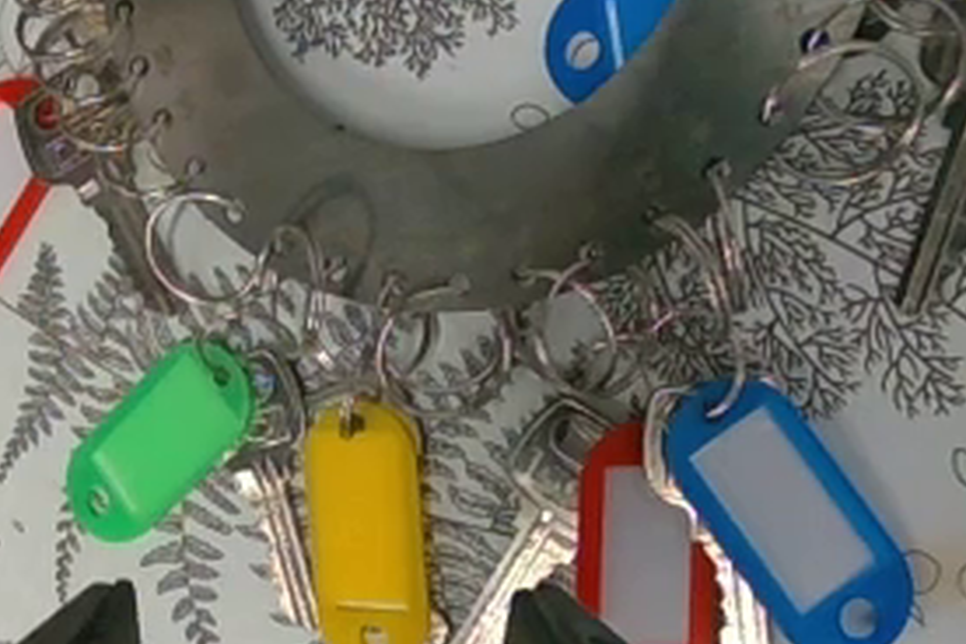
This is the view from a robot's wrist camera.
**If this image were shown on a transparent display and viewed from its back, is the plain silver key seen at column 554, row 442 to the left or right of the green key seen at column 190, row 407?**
left

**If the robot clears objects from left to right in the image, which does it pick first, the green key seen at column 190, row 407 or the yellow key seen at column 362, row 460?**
the green key

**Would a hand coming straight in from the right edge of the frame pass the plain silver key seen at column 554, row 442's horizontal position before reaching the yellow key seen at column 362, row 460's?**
yes

